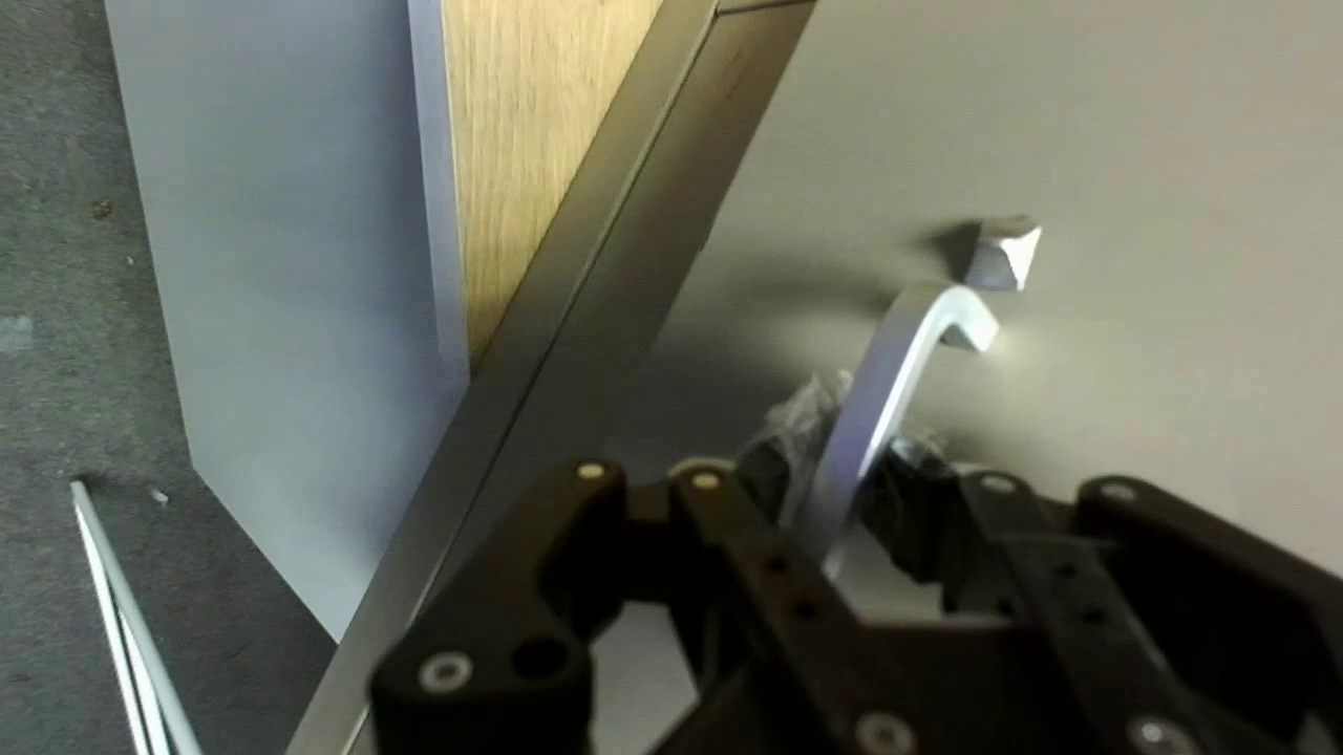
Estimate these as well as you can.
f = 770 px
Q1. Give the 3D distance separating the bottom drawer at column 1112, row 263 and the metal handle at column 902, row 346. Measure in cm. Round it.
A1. 6cm

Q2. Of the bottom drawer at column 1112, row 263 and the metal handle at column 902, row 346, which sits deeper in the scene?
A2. The bottom drawer

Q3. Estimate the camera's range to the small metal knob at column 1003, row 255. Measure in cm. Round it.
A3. 18cm

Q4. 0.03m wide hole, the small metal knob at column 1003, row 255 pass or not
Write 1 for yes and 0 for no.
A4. 1

